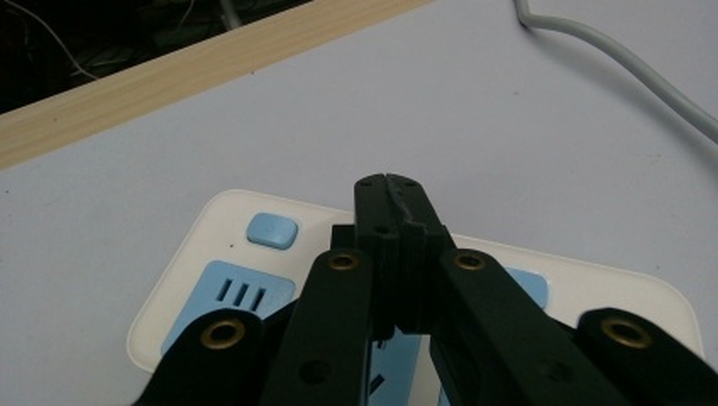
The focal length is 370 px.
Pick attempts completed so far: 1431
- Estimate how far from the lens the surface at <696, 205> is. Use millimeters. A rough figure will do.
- 157mm
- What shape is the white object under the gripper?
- It is a rectangle with rounded corners.
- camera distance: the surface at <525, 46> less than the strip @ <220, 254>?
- no
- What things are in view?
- Black gripper, white and blue power strip, grey cable, table with wooden edge
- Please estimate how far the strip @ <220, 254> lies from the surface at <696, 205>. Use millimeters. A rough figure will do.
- 197mm
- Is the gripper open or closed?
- It looks closed.
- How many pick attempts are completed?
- 1431 pick attempts have been completed.
